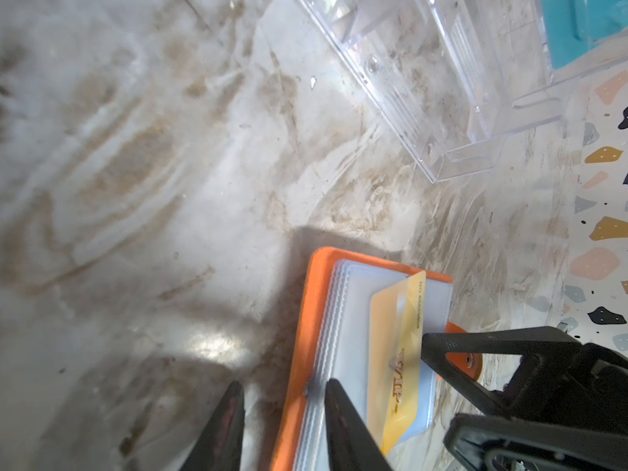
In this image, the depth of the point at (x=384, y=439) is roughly 13 centimetres.
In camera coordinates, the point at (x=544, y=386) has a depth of 16 centimetres.
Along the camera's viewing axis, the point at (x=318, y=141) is 11 centimetres out.
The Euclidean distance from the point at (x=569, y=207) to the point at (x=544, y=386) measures 43 centimetres.
